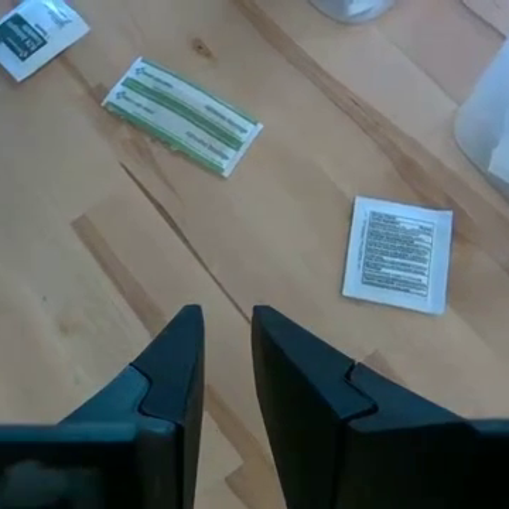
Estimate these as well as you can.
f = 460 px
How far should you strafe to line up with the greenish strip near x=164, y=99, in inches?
Left 1.1 in

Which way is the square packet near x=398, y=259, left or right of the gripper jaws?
Right

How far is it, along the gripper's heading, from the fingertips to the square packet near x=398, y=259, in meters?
0.129 m

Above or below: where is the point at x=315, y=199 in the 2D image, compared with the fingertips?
Above

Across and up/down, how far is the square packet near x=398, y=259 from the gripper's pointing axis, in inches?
Right 3.8 in / down 1.3 in

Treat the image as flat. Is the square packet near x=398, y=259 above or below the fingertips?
Above

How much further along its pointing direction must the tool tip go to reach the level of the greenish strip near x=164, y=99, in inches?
7.5 in

